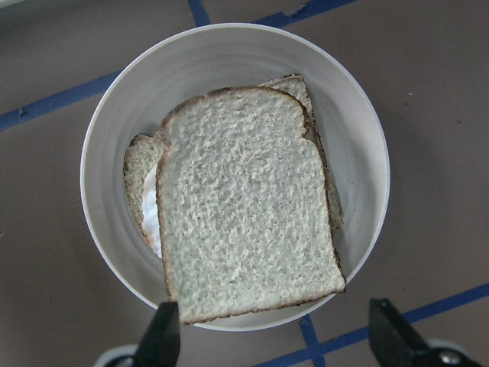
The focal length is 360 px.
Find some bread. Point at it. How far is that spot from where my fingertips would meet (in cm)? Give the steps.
Where the fingertips would meet: at (272, 311), depth ≈ 16.0 cm
Bread: at (243, 212), depth ≈ 21.1 cm
Ahead = object depth − fingertip depth = 21.1 − 16.0 = 5.1 cm
Right of the fingertips ≈ -1.3 cm
Down from the fingertips ≈ -4.1 cm
Total distance = √(ahead² + right² + down²) = √(5.1² + (-1.3)² + (-4.1)²) = 6.7 cm
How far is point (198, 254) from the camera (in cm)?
20.8
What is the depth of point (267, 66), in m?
0.236
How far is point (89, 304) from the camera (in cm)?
26.4
